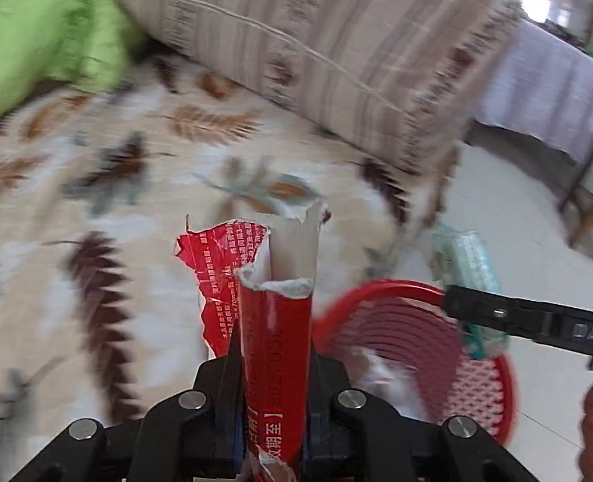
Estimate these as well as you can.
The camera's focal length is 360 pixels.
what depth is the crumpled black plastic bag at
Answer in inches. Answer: I can't answer that: there isn't a crumpled black plastic bag in the photo.
The torn red carton located at column 276, row 344 to pixel column 576, row 291, how far? Answer in inches. Answer: 58.8 inches
Of pixel column 495, row 209 and pixel column 48, row 330, which has the smaller depth? Answer: pixel column 48, row 330
Would you say pixel column 361, row 78 sits under 8.3 inches away from the camera? Answer: no
